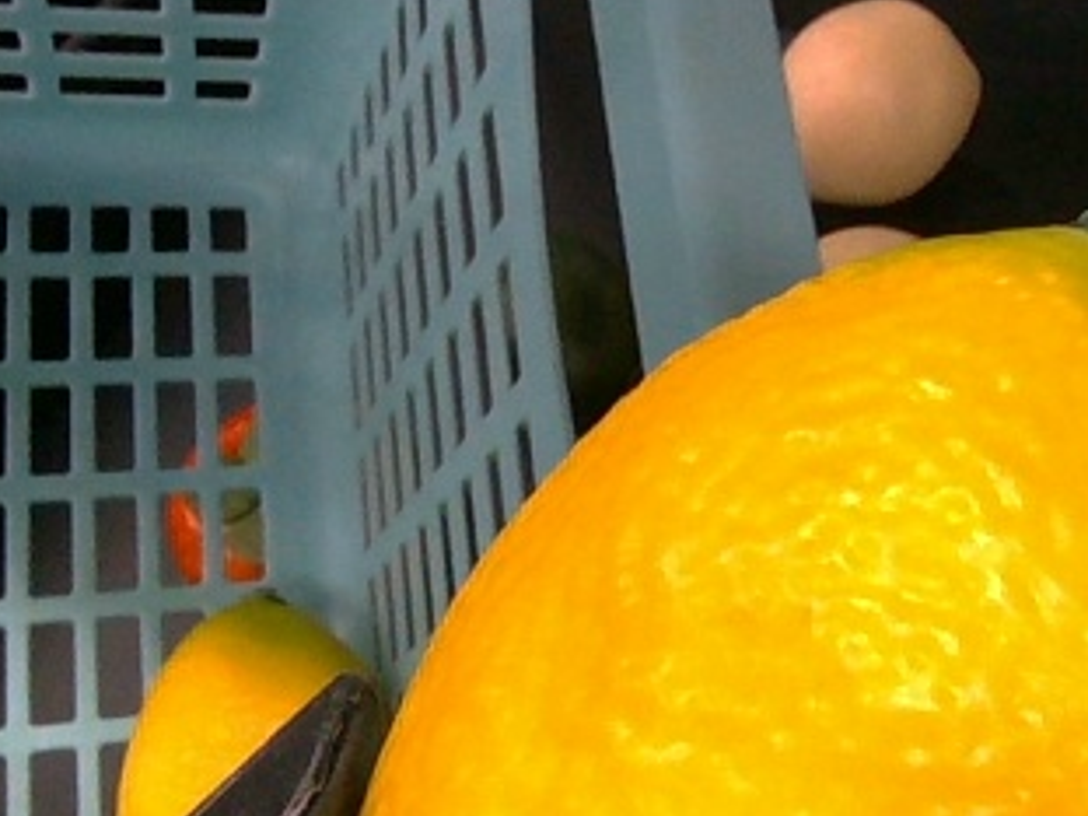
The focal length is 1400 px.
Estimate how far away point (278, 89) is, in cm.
32.2
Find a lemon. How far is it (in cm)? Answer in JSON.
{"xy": [260, 656], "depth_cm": 28.1}
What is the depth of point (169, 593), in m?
0.309
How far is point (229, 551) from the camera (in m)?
0.316
